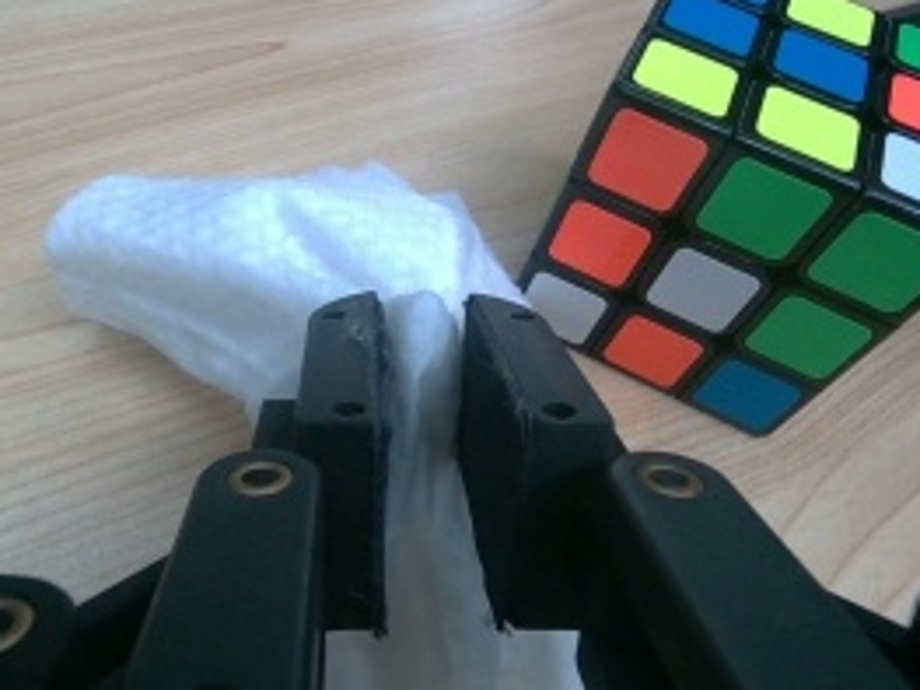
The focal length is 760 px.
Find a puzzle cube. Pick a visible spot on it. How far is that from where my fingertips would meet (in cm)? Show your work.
Where the fingertips would meet: pixel (414, 387), depth ≈ 11.4 cm
Puzzle cube: pixel (774, 211), depth ≈ 11.2 cm
Ahead = object depth - fingertip depth = 11.2 - 11.4 = -0.2 cm
Right of the fingertips ≈ 5.3 cm
Down from the fingertips ≈ -2.6 cm
Total distance = √(ahead² + right² + down²) = √((-0.2)² + 5.3² + (-2.6)²) = 5.9 cm
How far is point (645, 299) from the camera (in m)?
0.135
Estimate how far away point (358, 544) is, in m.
0.077
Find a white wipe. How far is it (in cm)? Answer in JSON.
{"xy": [197, 260], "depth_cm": 9.9}
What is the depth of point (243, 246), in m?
0.098
